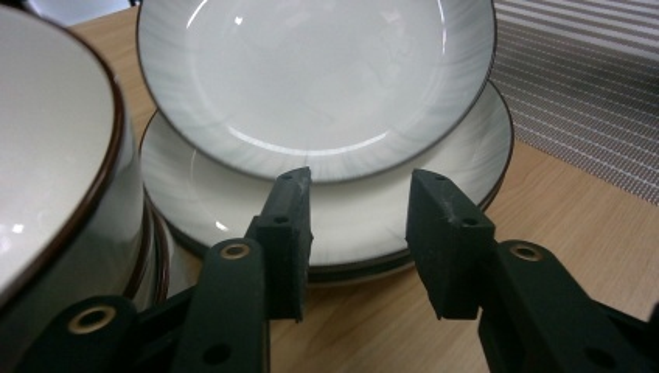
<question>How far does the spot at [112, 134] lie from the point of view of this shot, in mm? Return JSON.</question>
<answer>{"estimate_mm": 60}</answer>
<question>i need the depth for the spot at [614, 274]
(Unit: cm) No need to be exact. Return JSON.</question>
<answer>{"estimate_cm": 14}</answer>
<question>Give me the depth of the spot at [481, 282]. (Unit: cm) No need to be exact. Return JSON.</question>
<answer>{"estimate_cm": 7}</answer>
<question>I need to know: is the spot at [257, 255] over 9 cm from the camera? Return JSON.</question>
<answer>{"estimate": false}</answer>
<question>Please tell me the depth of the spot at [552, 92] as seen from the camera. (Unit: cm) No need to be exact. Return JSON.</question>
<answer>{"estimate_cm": 23}</answer>
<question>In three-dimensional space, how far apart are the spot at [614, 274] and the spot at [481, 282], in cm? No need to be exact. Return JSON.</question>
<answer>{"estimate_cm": 11}</answer>
